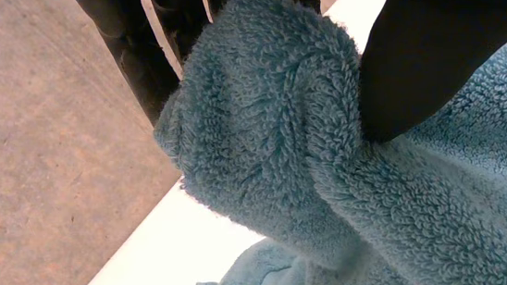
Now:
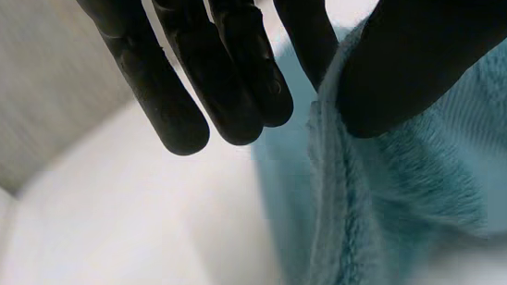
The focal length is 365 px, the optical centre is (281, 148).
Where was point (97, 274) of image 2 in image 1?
out of view
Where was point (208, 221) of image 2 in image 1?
out of view
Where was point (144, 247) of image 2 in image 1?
out of view
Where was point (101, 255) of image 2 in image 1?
out of view
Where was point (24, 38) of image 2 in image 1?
out of view
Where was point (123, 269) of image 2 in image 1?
out of view
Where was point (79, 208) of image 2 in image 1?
out of view
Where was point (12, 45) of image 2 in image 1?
out of view
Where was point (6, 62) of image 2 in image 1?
out of view
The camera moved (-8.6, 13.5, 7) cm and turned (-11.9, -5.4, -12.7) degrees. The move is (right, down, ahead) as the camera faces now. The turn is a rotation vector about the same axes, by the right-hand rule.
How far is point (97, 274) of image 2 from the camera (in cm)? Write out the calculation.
Same point in image 1: out of view, so can't triangulate
Depth ~ 32.5 cm
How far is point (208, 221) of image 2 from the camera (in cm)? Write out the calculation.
Same point in image 1: out of view, so can't triangulate
Depth ~ 29.9 cm
